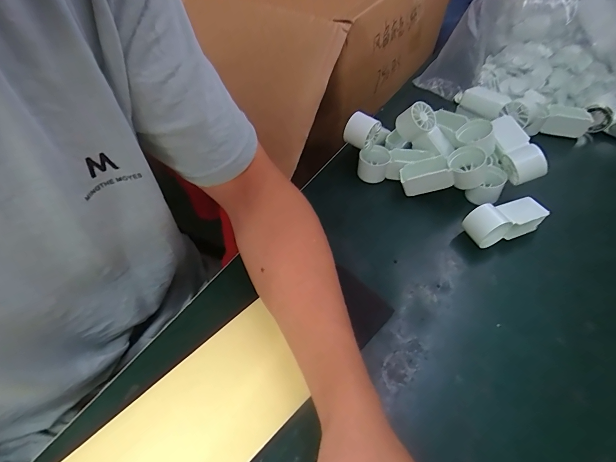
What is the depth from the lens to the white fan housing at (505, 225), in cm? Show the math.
Opposite edges: (466, 232), (543, 206)
Real size across the line of sight ≈ 9.2 cm
Size in pixels = √((543 − 466)² + (232 − 206)²) = 81 px
Focal length ≈ 330 px
Depth = focal length × real size ÷ size in pixels = 330 × 9.2 ÷ 81 = 37.5 cm
